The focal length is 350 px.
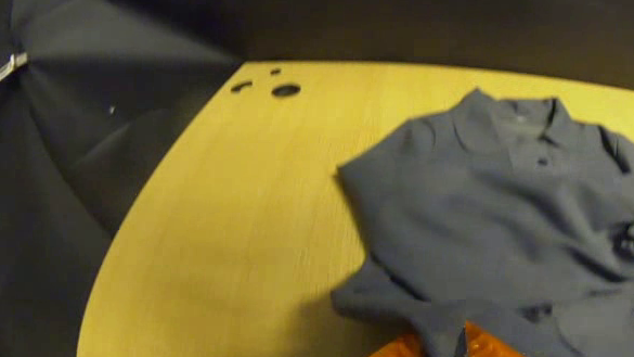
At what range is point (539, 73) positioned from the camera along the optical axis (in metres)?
0.554

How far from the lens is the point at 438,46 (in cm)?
56.5

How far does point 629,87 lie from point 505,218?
599mm

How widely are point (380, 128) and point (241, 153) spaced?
0.694 feet

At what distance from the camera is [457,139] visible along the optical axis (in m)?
0.436

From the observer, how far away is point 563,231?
27.2 centimetres

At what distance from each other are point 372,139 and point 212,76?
1.331 feet

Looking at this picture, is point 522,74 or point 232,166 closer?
point 232,166

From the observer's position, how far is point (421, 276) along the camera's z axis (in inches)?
11.19

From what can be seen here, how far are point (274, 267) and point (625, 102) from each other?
2.611 ft

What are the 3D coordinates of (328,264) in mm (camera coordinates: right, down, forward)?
(8, 95, 336)

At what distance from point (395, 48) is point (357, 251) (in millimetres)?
441

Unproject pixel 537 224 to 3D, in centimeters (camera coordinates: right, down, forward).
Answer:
(21.3, 5.3, 28.8)

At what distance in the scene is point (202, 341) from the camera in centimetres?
28.4

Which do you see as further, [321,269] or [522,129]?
[522,129]

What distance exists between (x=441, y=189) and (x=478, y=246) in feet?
0.289

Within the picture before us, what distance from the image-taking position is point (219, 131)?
0.549 m

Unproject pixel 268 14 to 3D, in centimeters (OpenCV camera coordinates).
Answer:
(-11.3, -32.3, 56.3)

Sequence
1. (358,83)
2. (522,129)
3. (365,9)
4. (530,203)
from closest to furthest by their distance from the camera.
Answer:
1. (530,203)
2. (522,129)
3. (365,9)
4. (358,83)

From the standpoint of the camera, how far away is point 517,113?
0.487 metres

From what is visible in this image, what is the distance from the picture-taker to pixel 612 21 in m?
0.402

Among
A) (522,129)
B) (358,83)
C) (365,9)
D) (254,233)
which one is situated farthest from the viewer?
(358,83)

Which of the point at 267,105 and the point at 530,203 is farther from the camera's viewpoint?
the point at 267,105
